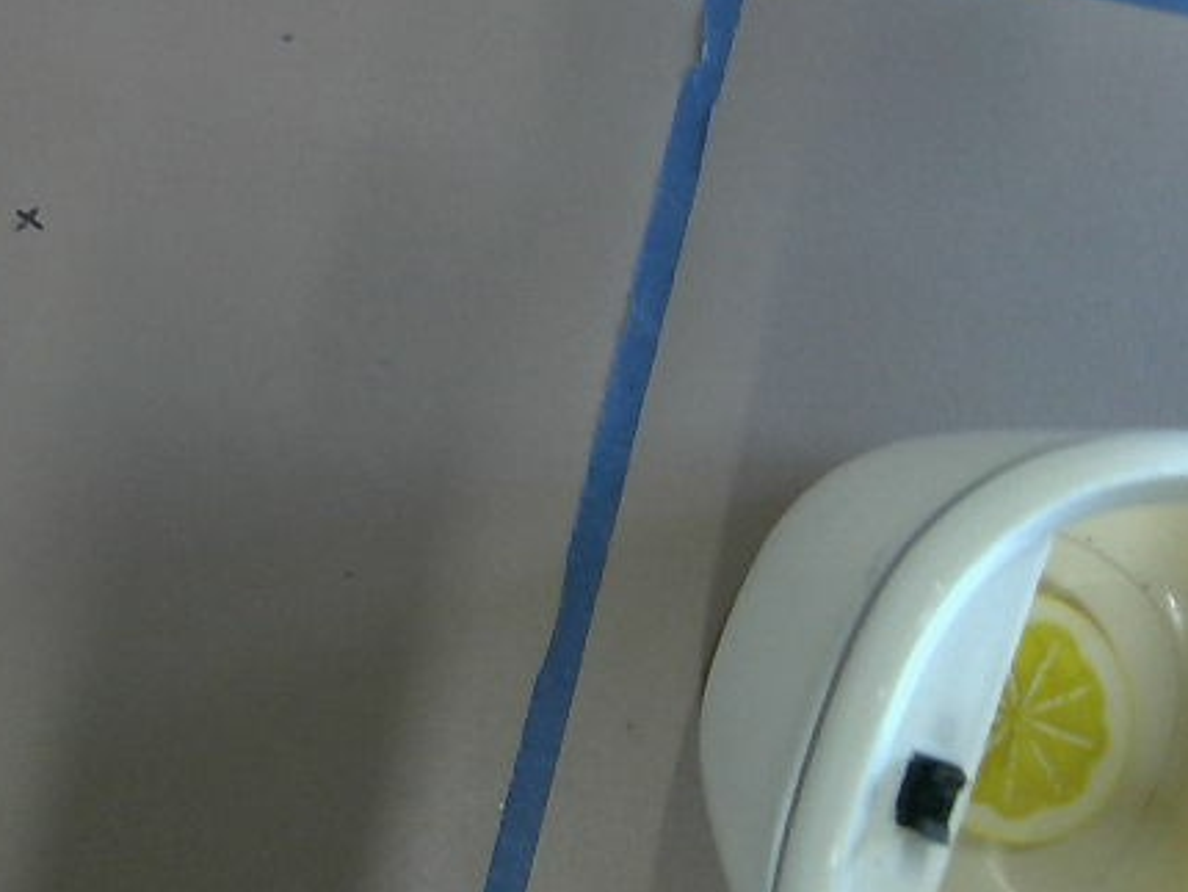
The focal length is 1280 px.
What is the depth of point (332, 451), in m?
0.337
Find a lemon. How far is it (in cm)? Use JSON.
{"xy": [1048, 777], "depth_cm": 31.5}
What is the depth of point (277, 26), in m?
0.344
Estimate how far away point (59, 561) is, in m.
0.341
